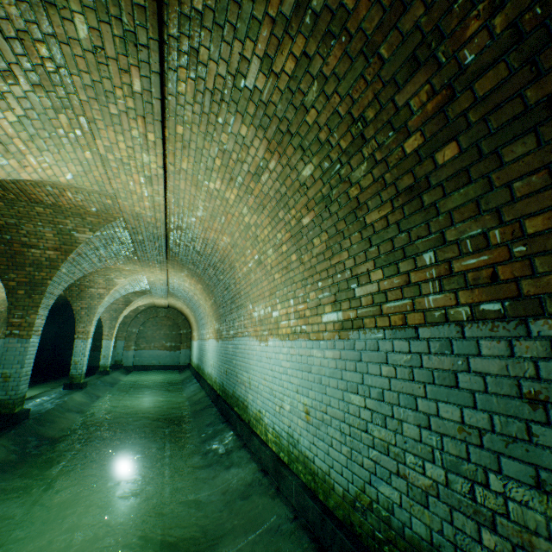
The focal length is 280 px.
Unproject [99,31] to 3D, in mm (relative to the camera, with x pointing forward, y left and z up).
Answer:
(2287, 1462, 2026)

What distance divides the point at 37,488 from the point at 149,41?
234 inches

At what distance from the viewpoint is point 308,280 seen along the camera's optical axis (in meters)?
3.32

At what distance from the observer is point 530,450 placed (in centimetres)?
125

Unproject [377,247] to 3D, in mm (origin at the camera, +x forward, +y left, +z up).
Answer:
(2215, -813, 232)

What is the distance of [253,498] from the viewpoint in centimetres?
345

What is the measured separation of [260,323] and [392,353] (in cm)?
328

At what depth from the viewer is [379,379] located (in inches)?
84.7

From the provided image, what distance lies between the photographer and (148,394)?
1207 centimetres

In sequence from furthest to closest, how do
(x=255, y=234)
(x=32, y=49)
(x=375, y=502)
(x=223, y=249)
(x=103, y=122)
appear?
(x=223, y=249)
(x=255, y=234)
(x=103, y=122)
(x=32, y=49)
(x=375, y=502)

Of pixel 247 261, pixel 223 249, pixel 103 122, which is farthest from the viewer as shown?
pixel 223 249

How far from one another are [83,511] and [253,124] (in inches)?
213

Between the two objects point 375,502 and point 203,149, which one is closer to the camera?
point 375,502

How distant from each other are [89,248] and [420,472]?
25.3 ft

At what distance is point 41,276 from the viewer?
645 cm

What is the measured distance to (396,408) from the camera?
1.98m

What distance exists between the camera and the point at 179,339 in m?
21.5

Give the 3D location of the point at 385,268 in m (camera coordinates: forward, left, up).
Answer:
(2.13, -0.85, 0.06)

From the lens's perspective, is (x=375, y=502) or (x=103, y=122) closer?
(x=375, y=502)

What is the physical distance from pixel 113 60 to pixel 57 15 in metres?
0.43

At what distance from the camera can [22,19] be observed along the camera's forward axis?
2.26 meters

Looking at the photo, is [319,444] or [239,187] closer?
[319,444]

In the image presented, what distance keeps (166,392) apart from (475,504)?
44.3 feet
